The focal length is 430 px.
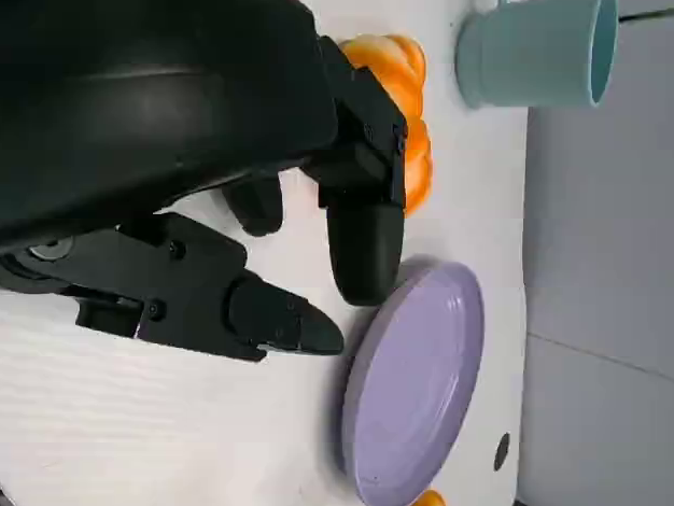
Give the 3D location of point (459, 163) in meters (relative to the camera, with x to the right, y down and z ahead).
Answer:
(0.093, -0.068, 0.320)

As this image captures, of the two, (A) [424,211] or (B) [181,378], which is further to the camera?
(A) [424,211]

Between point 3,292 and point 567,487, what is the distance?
0.697 meters

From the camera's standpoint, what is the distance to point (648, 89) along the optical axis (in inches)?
13.78

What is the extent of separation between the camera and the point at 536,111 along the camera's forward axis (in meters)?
0.415

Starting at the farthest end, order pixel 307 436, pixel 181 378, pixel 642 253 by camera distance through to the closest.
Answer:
pixel 642 253
pixel 307 436
pixel 181 378

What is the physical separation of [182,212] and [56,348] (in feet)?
0.201

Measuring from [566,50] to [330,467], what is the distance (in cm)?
28.4

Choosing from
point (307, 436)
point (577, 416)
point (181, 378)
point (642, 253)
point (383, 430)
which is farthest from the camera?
point (577, 416)

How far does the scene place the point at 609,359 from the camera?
18.46 inches

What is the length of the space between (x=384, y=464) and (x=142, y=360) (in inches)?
8.43

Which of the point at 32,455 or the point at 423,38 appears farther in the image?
the point at 423,38

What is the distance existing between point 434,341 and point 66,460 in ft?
0.832

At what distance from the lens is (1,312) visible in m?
0.124

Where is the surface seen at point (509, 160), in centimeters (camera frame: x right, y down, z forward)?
(16.2, -8.7, 39.5)

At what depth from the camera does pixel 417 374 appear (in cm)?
32.1

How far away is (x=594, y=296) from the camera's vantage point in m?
0.452

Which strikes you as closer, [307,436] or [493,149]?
[307,436]

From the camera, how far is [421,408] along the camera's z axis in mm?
337

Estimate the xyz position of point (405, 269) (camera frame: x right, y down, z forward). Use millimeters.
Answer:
(46, 11, 287)

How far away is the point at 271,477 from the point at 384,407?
10.0 cm

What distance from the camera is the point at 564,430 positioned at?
1.796 ft

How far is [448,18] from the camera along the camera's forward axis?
0.906ft
